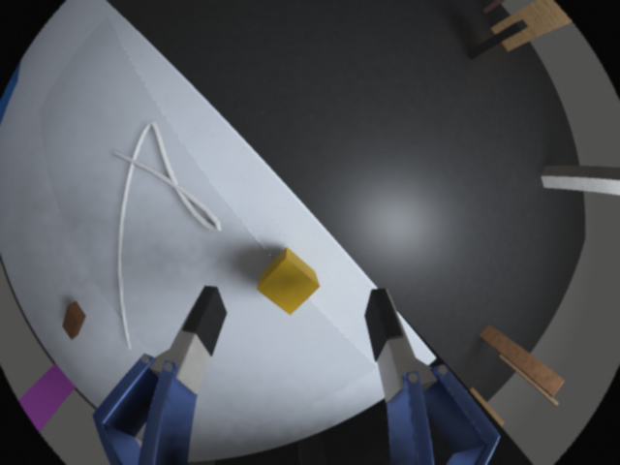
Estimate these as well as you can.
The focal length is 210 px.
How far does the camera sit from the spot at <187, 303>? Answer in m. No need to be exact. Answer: 0.17 meters.
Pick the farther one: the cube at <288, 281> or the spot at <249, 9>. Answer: The spot at <249, 9>.
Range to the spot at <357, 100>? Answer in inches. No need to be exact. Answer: 35 inches.
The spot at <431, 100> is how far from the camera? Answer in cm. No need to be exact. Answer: 90 centimeters.
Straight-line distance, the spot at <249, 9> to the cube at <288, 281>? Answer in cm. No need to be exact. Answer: 153 centimeters.
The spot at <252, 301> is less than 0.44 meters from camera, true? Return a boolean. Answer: True
